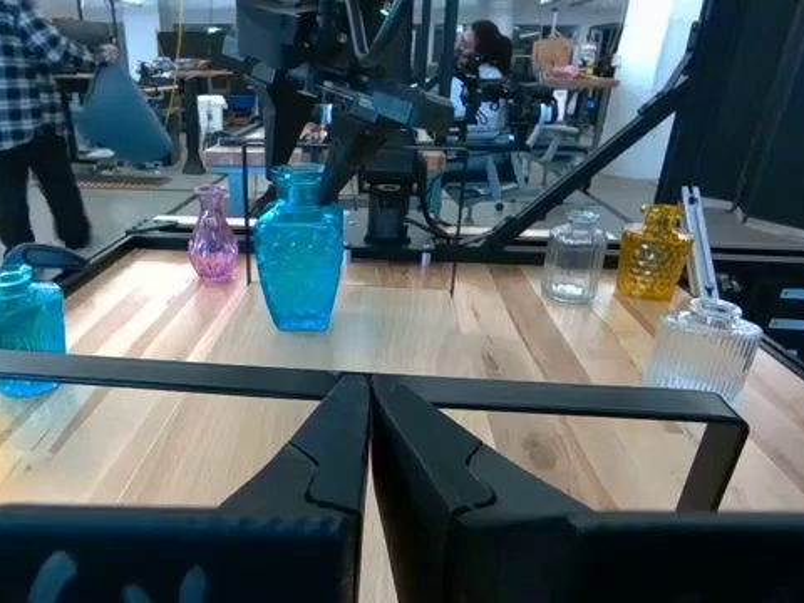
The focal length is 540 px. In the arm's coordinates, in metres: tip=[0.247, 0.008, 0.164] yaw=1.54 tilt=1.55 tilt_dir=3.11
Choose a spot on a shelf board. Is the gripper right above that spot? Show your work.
Shelf board: pixel (401, 332)
Spot straight below the gripper: below the image
Error right in the image ≈ 0.067 m
Error up in the image ≈ 0.406 m
Image right, in the arm's axes = (cos(yaw), sin(yaw)) = (cos(1.54), sin(1.54)) = (0.031, 1.000)
Image up, in the arm's axes = (-sin(yaw), cos(yaw)) = (-1.000, 0.031)
Move = error right * image right + error up * image up = 0.067 * (0.031, 1.000) + 0.406 * (-1.000, 0.031) = (-0.404, 0.080) m
New position = tip + move = (0.247, 0.008) + (-0.404, 0.080) = (-0.157, 0.088) m
Length of the move = sqrt((-0.404)^2 + 0.080^2) = 0.412 m
Lined up (within 0.02 m)? 0.412 >= 0.02, so no
